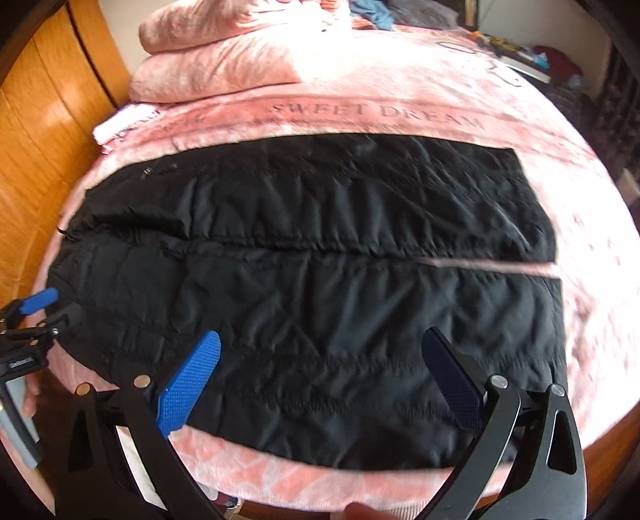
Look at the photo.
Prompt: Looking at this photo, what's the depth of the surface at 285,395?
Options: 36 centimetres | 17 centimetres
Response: 17 centimetres

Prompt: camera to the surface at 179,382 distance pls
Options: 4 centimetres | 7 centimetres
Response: 7 centimetres

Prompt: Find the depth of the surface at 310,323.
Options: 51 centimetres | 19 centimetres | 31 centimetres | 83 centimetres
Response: 19 centimetres

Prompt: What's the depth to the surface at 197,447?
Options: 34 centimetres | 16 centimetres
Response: 16 centimetres

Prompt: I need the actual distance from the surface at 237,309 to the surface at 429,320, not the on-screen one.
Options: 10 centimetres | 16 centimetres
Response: 16 centimetres

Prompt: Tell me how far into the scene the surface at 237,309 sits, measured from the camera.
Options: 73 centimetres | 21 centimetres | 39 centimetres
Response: 21 centimetres

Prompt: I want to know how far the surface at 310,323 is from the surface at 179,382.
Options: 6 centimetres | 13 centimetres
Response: 13 centimetres

